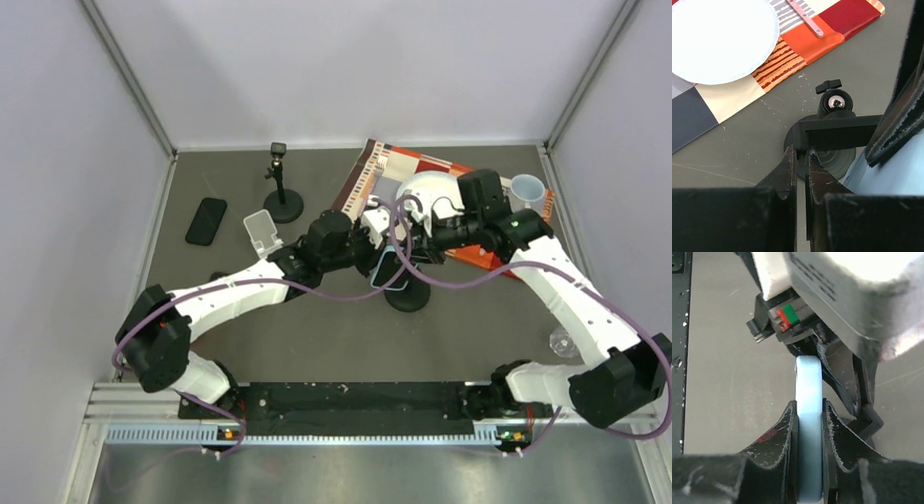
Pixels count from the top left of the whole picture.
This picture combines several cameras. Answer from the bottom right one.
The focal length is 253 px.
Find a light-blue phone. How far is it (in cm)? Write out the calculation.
Location: (809, 376)
Endpoints: (809, 356), (809, 502)
Size in the image = 502 - 356 = 146 px
Real size ≈ 6.6 cm
Depth = focal length * real size / size in the image = 253 * 6.6 / 146 = 11.4 cm
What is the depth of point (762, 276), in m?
0.08
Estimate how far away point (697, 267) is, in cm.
43.5
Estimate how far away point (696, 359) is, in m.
0.40
